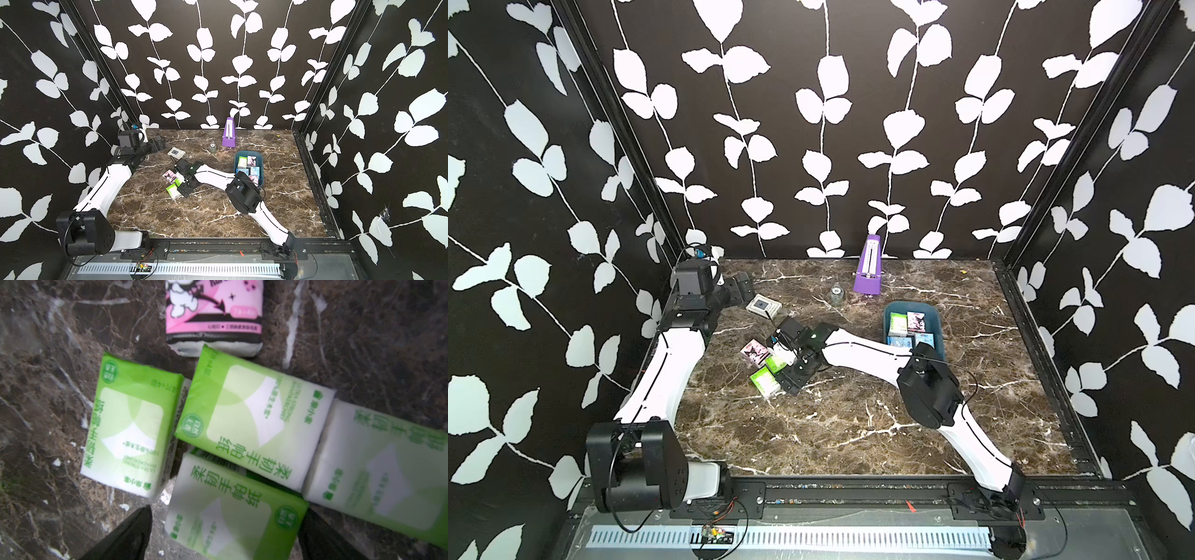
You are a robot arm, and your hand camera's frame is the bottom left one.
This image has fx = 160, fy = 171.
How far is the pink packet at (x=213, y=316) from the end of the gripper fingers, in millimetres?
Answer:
103 mm
